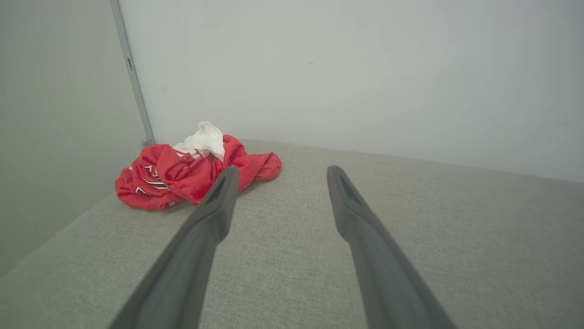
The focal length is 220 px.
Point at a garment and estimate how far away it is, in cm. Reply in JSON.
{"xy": [167, 177], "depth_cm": 28.3}
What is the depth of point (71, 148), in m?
0.586
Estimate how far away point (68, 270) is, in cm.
23.5
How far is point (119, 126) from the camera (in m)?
0.725
